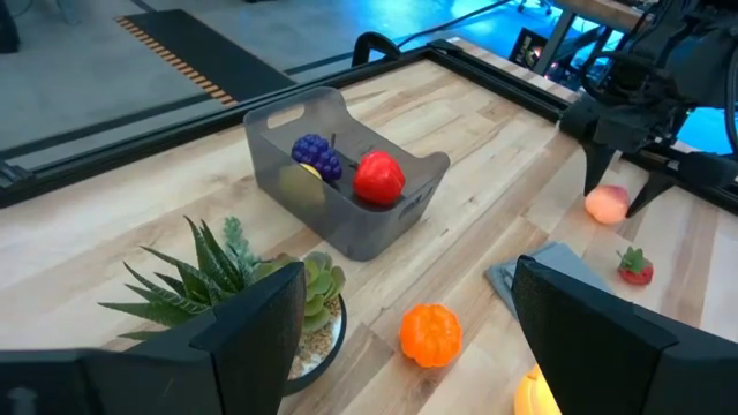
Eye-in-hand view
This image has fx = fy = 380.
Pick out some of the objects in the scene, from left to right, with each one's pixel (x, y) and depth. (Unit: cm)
potted succulent plant: [219, 273], 22.8 cm
purple grapes: [314, 150], 43.8 cm
gray plastic bin: [360, 231], 34.6 cm
red bell pepper: [378, 179], 41.5 cm
orange pumpkin: [430, 334], 30.0 cm
red strawberry: [633, 268], 41.4 cm

